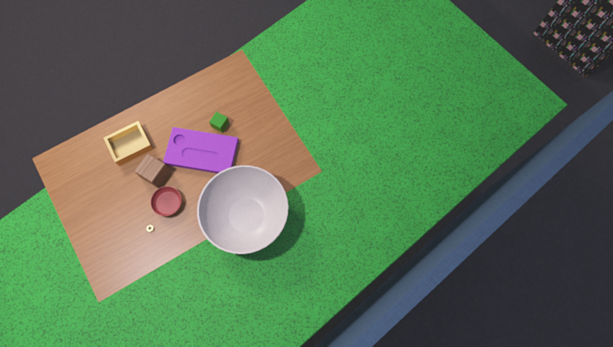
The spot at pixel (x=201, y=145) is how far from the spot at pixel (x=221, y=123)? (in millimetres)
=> around 69 mm
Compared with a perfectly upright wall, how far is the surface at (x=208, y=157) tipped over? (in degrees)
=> around 89°
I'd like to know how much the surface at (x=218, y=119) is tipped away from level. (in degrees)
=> around 0°
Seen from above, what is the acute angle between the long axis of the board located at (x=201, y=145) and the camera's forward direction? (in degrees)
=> around 80°
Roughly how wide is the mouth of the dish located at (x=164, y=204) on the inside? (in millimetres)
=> around 65 mm
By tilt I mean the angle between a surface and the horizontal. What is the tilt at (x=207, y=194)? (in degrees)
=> around 69°
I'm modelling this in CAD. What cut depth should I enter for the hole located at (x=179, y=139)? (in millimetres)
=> around 8 mm
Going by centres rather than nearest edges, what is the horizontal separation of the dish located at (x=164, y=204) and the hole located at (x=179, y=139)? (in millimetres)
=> around 147 mm
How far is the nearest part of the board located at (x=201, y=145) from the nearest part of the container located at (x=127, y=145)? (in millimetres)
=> around 36 mm
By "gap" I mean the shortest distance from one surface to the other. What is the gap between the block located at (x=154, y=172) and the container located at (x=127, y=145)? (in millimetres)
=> around 25 mm
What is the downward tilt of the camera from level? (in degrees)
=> around 72°
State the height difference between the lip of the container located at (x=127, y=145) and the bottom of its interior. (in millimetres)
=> around 22 mm
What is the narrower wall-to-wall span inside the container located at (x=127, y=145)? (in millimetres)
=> around 55 mm
